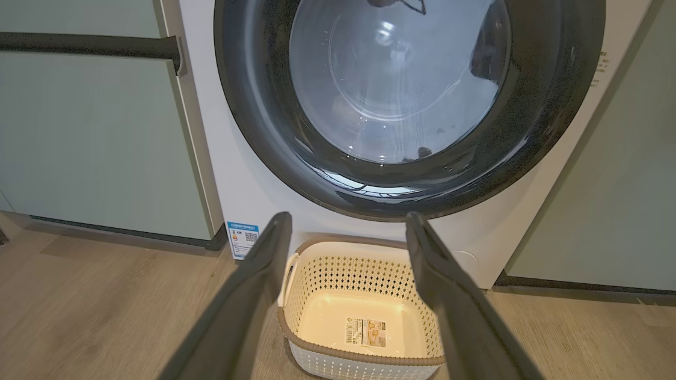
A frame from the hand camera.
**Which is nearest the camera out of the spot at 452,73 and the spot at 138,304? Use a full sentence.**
Looking at the spot at 452,73 and the spot at 138,304, what sits nearer the lens is the spot at 452,73.

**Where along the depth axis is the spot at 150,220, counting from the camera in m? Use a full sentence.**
In camera coordinates, the spot at 150,220 has a depth of 0.657 metres.

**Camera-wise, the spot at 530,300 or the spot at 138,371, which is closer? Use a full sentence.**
Of the spot at 138,371 and the spot at 530,300, the one nearer the lens is the spot at 138,371.

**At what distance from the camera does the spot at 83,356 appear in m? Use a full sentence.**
The depth of the spot at 83,356 is 0.559 metres.

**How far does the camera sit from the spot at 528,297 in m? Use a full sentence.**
In camera coordinates, the spot at 528,297 has a depth of 0.672 metres.

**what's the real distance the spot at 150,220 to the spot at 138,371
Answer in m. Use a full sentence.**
The Euclidean distance from the spot at 150,220 to the spot at 138,371 measures 0.288 metres.

